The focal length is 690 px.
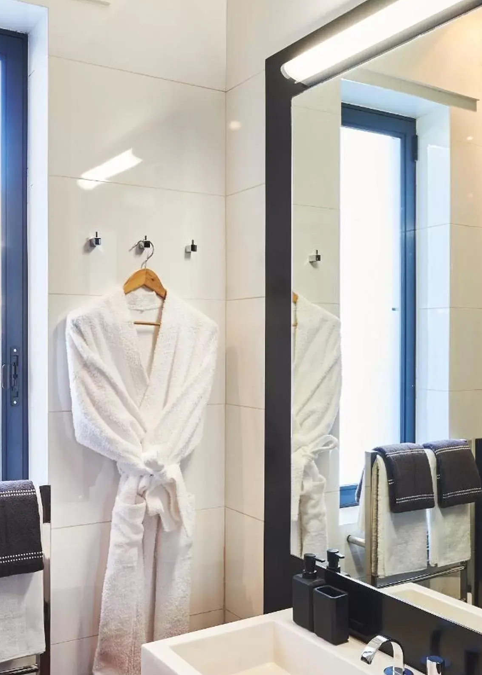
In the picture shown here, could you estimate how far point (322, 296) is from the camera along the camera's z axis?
163cm

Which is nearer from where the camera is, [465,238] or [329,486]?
[465,238]

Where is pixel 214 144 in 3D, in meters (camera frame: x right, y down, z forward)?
(-0.08, -0.54, 1.98)

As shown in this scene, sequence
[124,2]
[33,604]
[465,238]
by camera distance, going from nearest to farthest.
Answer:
1. [465,238]
2. [33,604]
3. [124,2]

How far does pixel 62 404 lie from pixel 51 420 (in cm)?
5

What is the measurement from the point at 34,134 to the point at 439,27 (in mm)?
1023

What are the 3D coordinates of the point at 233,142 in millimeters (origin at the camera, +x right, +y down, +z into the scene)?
(-23, -539, 1968)

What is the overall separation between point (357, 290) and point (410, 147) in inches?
12.0

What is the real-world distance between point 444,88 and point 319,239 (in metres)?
0.43

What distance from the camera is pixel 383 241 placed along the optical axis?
1460 mm

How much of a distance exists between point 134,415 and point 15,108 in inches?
35.4

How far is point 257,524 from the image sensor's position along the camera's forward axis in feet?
5.97

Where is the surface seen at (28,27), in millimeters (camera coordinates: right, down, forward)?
(-563, -815, 1851)

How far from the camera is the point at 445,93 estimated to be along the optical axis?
1.33 m

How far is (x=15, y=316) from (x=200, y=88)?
81 centimetres

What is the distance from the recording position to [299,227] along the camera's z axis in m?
1.70

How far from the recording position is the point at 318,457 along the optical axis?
1.61 metres

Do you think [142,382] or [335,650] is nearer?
[335,650]

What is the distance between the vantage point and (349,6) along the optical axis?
5.20 ft

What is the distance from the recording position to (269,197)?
1.82 meters

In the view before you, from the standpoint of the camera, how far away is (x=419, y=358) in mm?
1371

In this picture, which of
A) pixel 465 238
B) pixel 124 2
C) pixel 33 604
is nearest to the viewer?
pixel 465 238

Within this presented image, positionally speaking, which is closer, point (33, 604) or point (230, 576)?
point (33, 604)
